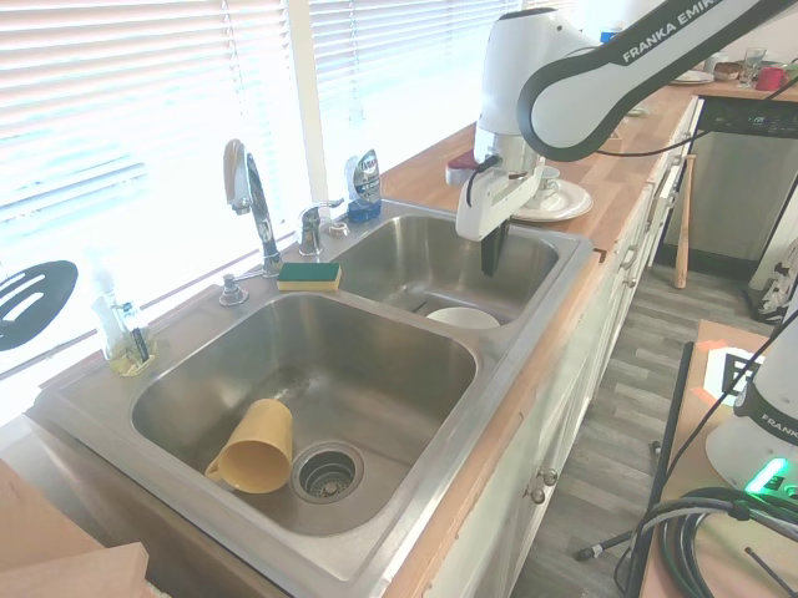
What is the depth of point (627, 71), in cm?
45.1
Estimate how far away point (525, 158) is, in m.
0.622
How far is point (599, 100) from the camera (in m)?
0.466
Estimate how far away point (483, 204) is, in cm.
60.9
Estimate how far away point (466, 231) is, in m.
0.633
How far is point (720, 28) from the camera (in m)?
0.415
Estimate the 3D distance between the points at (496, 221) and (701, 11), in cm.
30.9
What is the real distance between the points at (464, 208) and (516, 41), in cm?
19.4
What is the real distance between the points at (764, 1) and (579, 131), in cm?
16.5
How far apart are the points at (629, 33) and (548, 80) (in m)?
0.077
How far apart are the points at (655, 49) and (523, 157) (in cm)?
20.2
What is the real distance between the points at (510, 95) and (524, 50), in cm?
4.8
